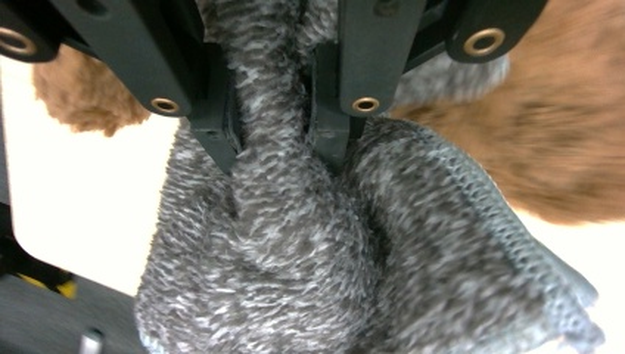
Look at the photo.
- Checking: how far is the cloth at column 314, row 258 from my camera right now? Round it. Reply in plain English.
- It's roughly 8cm from the lens.
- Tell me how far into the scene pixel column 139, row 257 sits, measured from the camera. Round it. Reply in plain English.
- Looks like 30cm.
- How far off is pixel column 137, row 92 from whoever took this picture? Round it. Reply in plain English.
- Roughly 7cm from the viewpoint.
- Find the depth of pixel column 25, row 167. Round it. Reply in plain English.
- 28cm from the camera.
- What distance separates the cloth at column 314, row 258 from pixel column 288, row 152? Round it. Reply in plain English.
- The distance is about 3cm.
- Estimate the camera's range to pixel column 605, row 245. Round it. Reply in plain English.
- Somewhere near 22cm.
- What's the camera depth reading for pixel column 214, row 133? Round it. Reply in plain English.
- Pixel column 214, row 133 sits about 8cm away.
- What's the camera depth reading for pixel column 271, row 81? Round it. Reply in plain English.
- That's 8cm.
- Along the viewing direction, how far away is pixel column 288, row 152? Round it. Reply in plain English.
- Approximately 8cm.
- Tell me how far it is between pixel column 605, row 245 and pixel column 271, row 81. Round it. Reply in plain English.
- It comes to 27cm.
